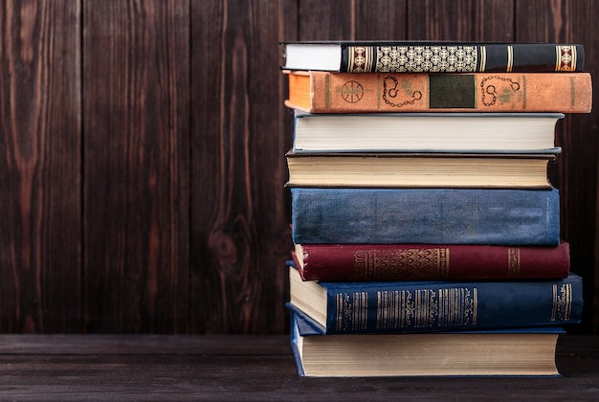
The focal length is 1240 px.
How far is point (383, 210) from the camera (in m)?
0.945
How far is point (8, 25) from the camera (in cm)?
108.3
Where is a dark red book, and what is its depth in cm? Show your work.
Location: (430, 261)
Endpoints: (294, 259), (569, 261)
Size in the image = sqrt((569 - 294)**2 + (261 - 259)**2) = 275 px
True size ~ 21.0 cm
Depth = focal length * true size / size in the image = 1240 * 21.0 / 275 = 94.7 cm
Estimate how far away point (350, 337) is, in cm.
95.5
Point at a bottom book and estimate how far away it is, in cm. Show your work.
Location: (423, 353)
Endpoints: (293, 349), (553, 353)
Size in the image = sqrt((553 - 293)**2 + (353 - 349)**2) = 260 px
True size ~ 20.2 cm
Depth = focal length * true size / size in the image = 1240 * 20.2 / 260 = 96.3 cm
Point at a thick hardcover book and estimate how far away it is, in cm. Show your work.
Location: (440, 91)
Endpoints: (291, 91), (589, 94)
Size in the image = sqrt((589 - 291)**2 + (94 - 91)**2) = 298 px
True size ~ 22.8 cm
Depth = focal length * true size / size in the image = 1240 * 22.8 / 298 = 94.9 cm
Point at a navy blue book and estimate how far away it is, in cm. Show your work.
Location: (435, 305)
Endpoints: (289, 302), (582, 302)
Size in the image = 582 - 289 = 293 px
True size ~ 22.4 cm
Depth = focal length * true size / size in the image = 1240 * 22.4 / 293 = 94.8 cm
